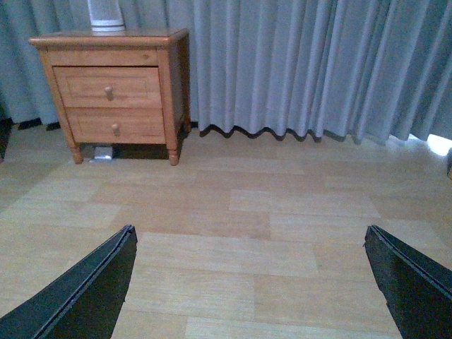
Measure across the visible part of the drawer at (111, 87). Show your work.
True size: about 35.3 cm
Edges: (58, 87), (159, 87)
Size in pixels = 159 - 58 = 101 px
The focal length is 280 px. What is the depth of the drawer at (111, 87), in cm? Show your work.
Distance from the camera = focal length * true size / size in pixels = 280 * 35.3 / 101 = 97.9 cm
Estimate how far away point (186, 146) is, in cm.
135.8
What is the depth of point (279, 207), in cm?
97.6
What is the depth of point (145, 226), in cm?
88.8
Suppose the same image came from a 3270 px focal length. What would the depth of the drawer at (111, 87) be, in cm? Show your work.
Distance from the camera = focal length * true size / size in pixels = 3270 * 35.3 / 101 = 1142.9 cm
